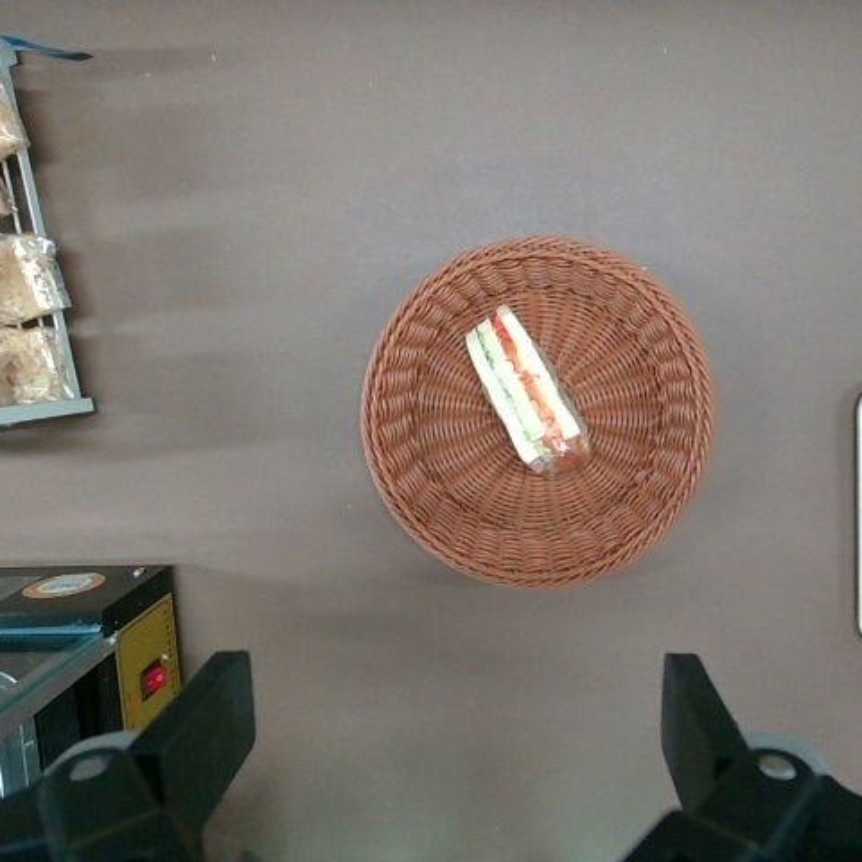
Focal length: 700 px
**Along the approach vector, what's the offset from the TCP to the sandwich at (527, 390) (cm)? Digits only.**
37.2

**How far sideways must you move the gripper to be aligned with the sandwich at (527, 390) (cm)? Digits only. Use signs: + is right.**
+2.3

